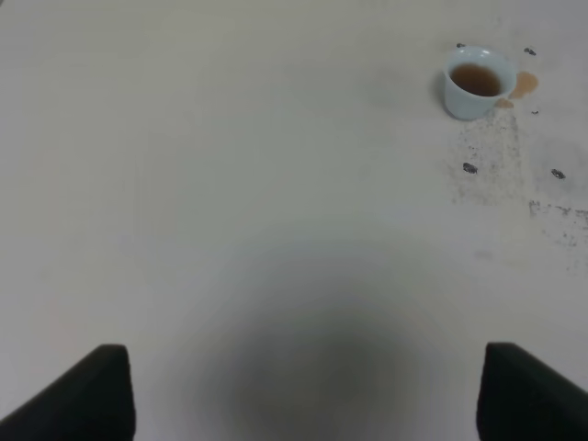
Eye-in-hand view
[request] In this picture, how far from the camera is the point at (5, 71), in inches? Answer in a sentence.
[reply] The point at (5, 71) sits 18 inches from the camera.
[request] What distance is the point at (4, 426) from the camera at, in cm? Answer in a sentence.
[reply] The distance between the lens and the point at (4, 426) is 9 centimetres.
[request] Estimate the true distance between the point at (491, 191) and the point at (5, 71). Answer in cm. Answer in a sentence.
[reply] The vector from the point at (491, 191) to the point at (5, 71) has a length of 41 centimetres.
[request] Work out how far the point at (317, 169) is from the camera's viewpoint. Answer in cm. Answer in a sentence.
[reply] From the lens, the point at (317, 169) is about 44 centimetres away.
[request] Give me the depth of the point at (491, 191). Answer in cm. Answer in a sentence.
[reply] The depth of the point at (491, 191) is 44 centimetres.
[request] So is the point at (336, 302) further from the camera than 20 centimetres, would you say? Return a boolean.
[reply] true
